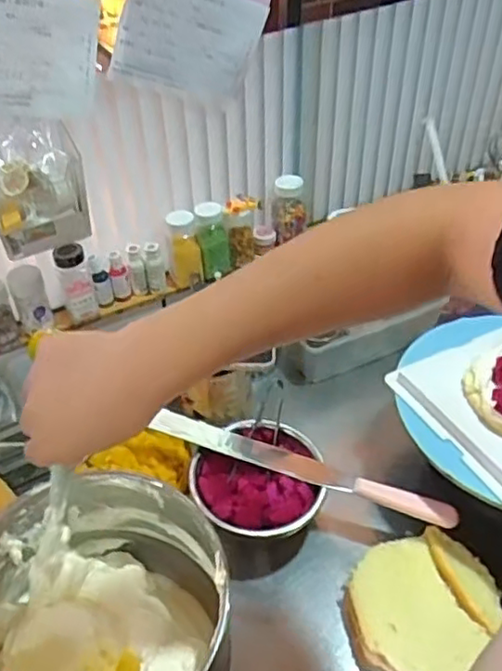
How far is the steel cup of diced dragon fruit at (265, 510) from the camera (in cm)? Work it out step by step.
Opposite edges: (250, 420), (250, 580)
Real span ≈ 19.0 cm
Span in pixels = 580 - 420 = 160 px
Focal length ≈ 640 px
Distance = focal length × real span / span in pixels = 640 × 19.0 / 160 = 76.0 cm
